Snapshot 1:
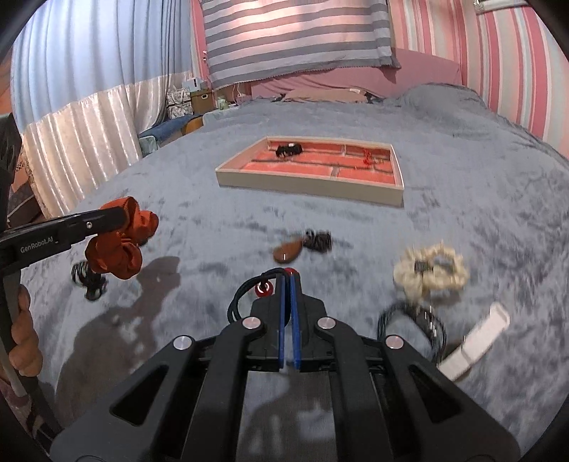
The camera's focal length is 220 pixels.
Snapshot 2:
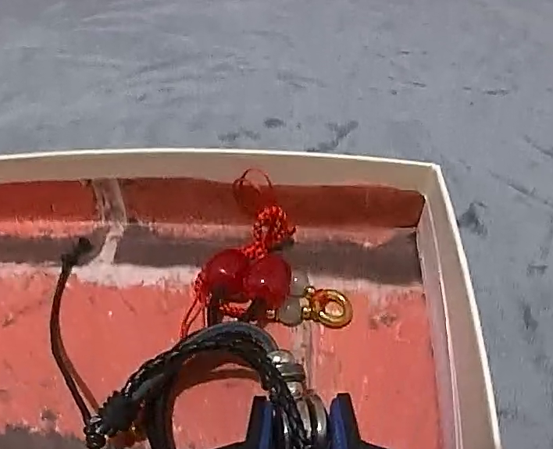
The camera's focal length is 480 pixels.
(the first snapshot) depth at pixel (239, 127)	34.5 in
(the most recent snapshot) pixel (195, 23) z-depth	14.5 in
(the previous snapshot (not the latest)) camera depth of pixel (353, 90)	59.6 in
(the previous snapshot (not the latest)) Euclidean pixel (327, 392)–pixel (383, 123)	37.9 in
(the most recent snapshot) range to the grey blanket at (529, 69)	12.9 in
